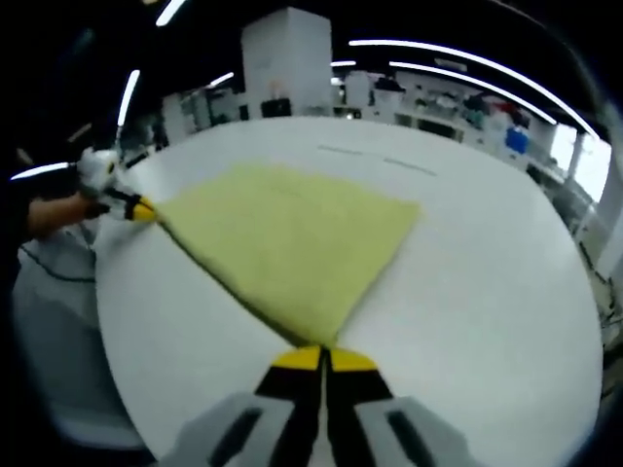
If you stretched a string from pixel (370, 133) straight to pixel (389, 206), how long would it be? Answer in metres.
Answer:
0.45 m
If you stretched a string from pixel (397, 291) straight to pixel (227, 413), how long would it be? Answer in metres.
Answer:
0.14 m
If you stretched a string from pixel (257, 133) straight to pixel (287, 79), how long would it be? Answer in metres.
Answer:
2.31 m
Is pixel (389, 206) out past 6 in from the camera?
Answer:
Yes
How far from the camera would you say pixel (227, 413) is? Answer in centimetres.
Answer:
5 cm
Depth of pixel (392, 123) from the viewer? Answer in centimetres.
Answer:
191 cm
